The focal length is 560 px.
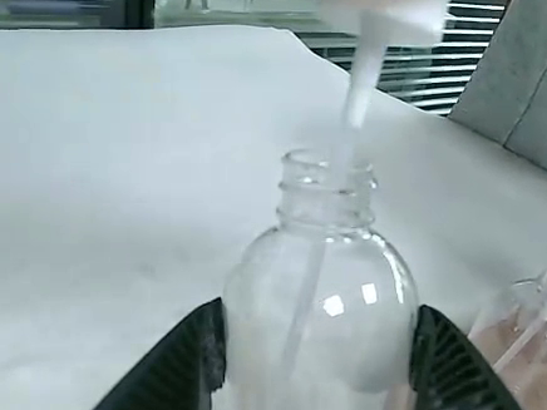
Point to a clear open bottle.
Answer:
[318,307]

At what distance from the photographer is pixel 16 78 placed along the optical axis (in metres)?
0.47

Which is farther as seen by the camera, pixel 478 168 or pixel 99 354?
pixel 478 168

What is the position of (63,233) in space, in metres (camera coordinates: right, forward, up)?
(-0.117, 0.329, -0.017)

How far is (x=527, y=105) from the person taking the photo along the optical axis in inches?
17.45

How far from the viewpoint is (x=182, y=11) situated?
70.1 centimetres

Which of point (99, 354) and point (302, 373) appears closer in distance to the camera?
point (302, 373)

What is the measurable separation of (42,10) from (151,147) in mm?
283

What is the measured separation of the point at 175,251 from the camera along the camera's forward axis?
1.112ft

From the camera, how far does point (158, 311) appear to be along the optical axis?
0.30 m

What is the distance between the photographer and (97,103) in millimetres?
467

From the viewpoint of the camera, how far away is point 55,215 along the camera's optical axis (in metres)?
0.34

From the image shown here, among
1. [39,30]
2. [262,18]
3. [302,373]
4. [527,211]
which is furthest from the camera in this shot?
[262,18]

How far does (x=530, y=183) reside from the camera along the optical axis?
0.51 meters

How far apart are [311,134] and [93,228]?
0.23m

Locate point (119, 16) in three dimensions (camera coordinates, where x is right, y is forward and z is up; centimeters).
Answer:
(-16.4, 64.5, 20.2)

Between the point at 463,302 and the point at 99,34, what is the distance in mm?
445
